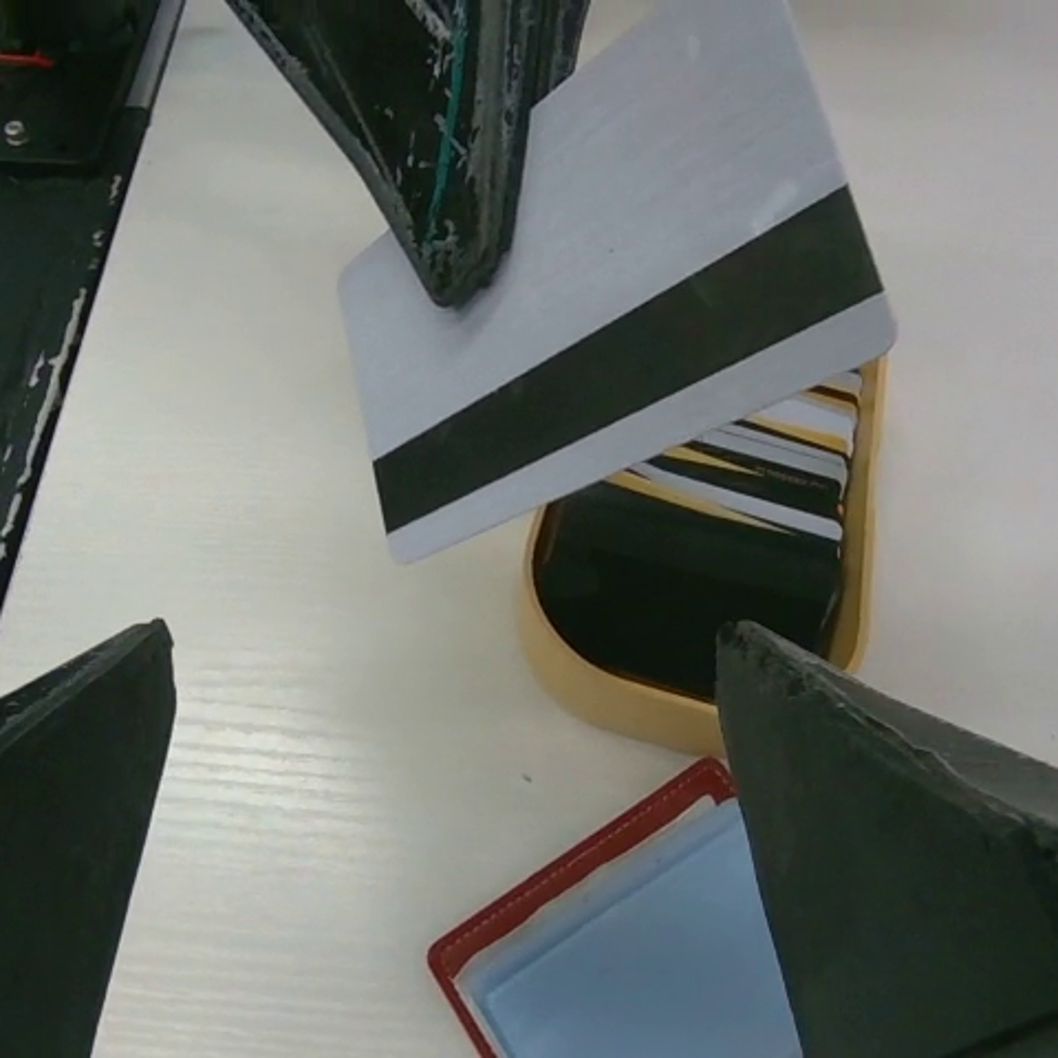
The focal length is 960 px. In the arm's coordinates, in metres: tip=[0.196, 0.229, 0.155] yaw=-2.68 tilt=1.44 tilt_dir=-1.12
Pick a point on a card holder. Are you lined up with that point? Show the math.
Card holder: pixel (616, 964)
Spot straight below the gripper: (415, 858)
Offset right in the picture ~ 0.055 m
Offset up in the picture ~ -0.029 m
Picture right, in the arm's axes = (cos(yaw), sin(yaw)) = (cos(-2.68), sin(-2.68)) = (-0.895, -0.445)
Picture up, in the arm's axes = (-sin(yaw), cos(yaw)) = (0.445, -0.895)
Move = offset right * picture right + offset up * picture up = 0.055 * (-0.895, -0.445) + (-0.029) * (0.445, -0.895) = (-0.062, 0.001) m
Target = tip + move = (0.196, 0.229) + (-0.062, 0.001) = (0.134, 0.230) m
Length of the move = sqrt((-0.062)**2 + 0.001**2) = 0.062 m
Lined up (within 0.02 m)? 0.062 >= 0.02, so no
